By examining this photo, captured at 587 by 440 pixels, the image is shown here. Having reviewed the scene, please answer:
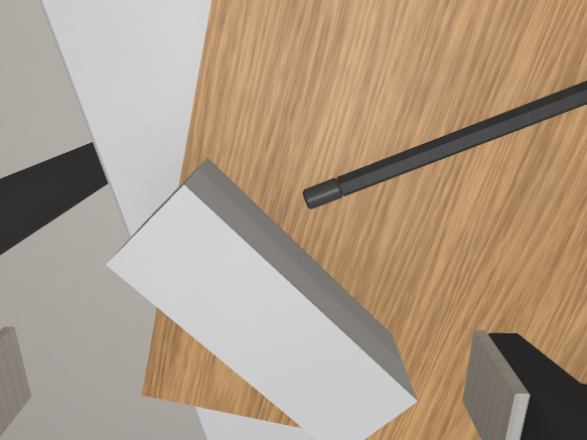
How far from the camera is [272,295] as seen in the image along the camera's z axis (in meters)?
0.152

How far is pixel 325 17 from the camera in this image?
164 millimetres

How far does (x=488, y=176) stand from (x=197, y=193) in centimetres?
11.7

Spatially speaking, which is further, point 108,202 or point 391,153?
point 108,202

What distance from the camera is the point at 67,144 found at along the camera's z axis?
104.9 centimetres

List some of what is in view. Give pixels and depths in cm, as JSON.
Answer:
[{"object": "block", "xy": [267, 310], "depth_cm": 15.4}, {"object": "pencil", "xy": [457, 142], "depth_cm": 17.1}]

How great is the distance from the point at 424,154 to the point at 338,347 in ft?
0.258

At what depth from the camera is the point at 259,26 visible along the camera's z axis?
164 millimetres

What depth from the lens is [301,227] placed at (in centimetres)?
19.0

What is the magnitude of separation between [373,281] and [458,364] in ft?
0.200

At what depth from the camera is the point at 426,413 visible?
0.222m

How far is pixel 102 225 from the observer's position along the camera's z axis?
111.6cm

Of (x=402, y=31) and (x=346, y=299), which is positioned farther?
(x=346, y=299)

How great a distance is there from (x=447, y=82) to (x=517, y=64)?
26mm

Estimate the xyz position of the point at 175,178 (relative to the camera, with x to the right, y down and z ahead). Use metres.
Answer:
(-0.048, -0.017, 0.184)

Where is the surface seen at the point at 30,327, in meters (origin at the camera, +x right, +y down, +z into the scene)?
(-0.713, 0.292, 1.210)

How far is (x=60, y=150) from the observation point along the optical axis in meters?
1.054

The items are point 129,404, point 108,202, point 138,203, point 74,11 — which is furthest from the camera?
point 129,404
